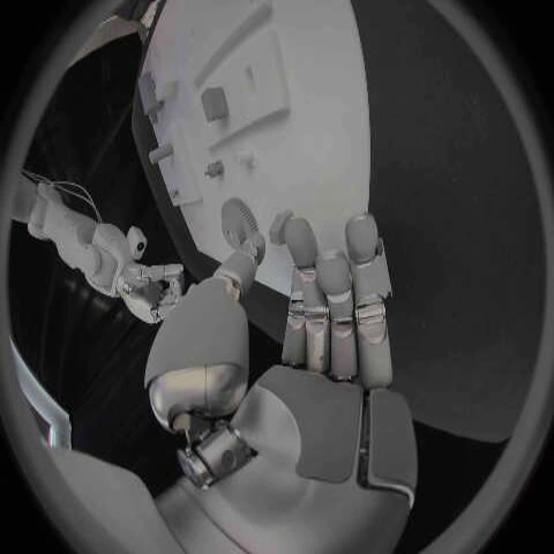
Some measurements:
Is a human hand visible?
No, only robotic hands are visible.
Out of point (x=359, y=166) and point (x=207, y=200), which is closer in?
point (x=359, y=166)
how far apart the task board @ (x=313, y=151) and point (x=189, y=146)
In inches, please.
6.7 inches
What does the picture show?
A grey robotic hand reaches toward a pale board with gears, blocks and other small parts on it, while another robot arm is visible on the left.
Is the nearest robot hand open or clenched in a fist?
The nearest robot hand is open, with its fingers extended.
